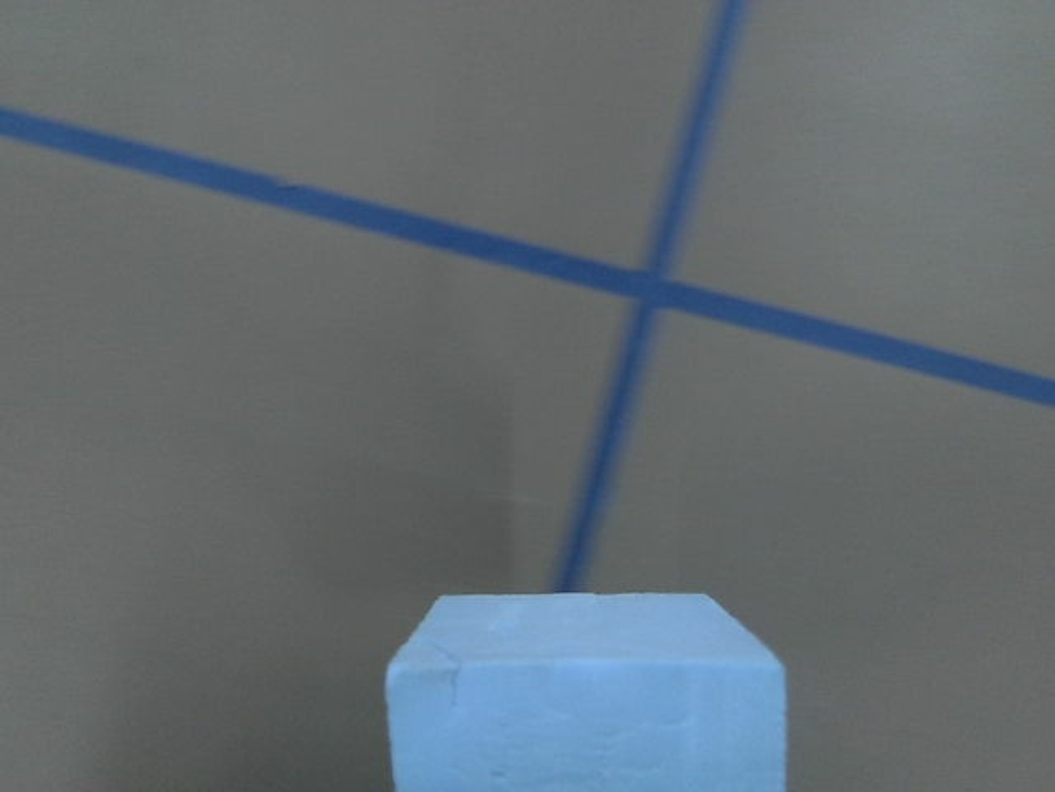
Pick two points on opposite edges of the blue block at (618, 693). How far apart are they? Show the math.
True span ≈ 6.6 cm
Opposite edges: (388, 693), (783, 693)
Apparent span = 783 - 388 = 395 px
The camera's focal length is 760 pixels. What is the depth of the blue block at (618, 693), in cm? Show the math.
Distance from the camera = focal length × true span / apparent span = 760 × 6.6 / 395 = 12.7 cm
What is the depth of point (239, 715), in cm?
25.2
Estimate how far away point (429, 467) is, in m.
0.262
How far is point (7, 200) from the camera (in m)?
0.261
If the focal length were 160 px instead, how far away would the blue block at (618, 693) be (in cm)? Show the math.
Distance from the camera = focal length × true span / apparent span = 160 × 6.6 / 395 = 2.7 cm
